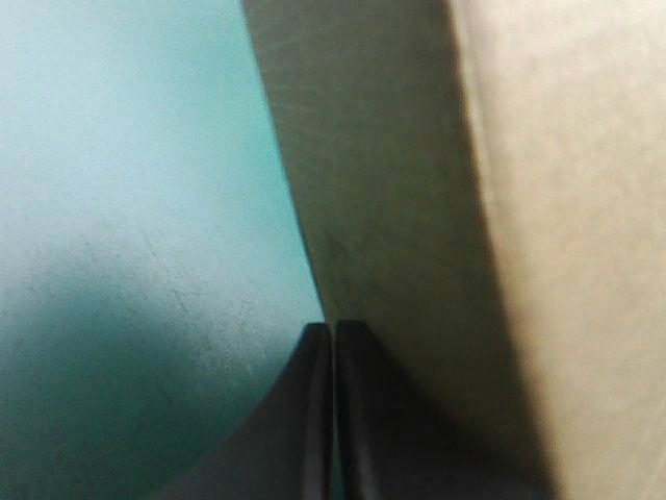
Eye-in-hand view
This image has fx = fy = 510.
[INFO] farthest of pixel (253, 467) and pixel (296, 391): Pixel (296, 391).
[INFO] farthest of pixel (357, 359) and pixel (366, 433): Pixel (357, 359).
[INFO] farthest of pixel (367, 449) and pixel (368, 318): Pixel (368, 318).
[INFO] pixel (441, 450) distance to camera: 7 cm.
[INFO] direct distance pixel (368, 318)–pixel (367, 449): 4 cm.
